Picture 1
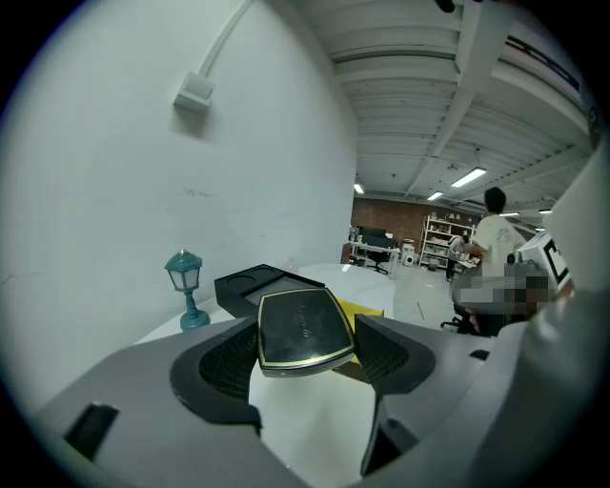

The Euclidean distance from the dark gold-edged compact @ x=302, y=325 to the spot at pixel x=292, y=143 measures 760 millimetres.
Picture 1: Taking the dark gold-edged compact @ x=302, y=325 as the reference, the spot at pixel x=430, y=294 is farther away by 2469 millimetres.
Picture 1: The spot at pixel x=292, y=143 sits 608 millimetres from the camera.
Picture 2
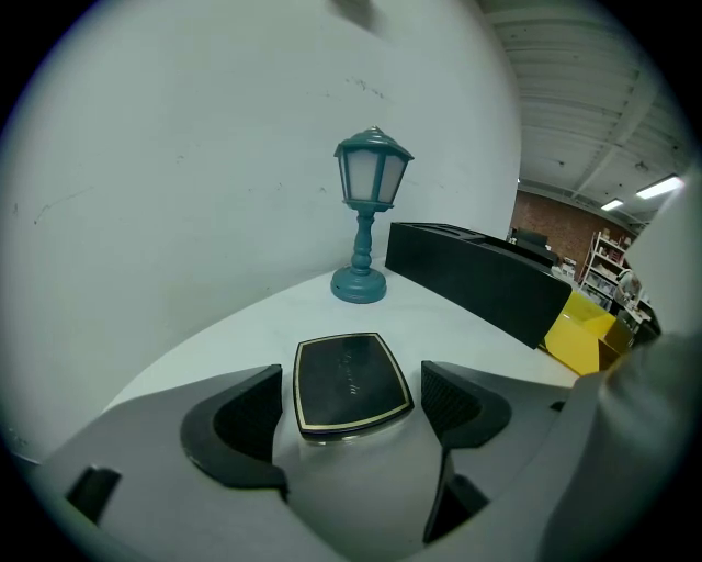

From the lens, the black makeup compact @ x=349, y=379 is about 94 millimetres away.
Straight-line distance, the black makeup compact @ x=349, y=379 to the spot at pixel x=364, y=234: 148 millimetres.
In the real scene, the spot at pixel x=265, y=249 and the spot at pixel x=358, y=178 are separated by 155 millimetres, point to point.
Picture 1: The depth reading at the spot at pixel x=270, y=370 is 70 millimetres.
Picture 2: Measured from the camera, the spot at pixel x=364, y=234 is 186 millimetres away.
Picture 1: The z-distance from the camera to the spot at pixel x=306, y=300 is 108 millimetres.
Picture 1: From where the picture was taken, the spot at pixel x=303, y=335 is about 89 millimetres away.
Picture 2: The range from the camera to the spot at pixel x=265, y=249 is 213 millimetres.
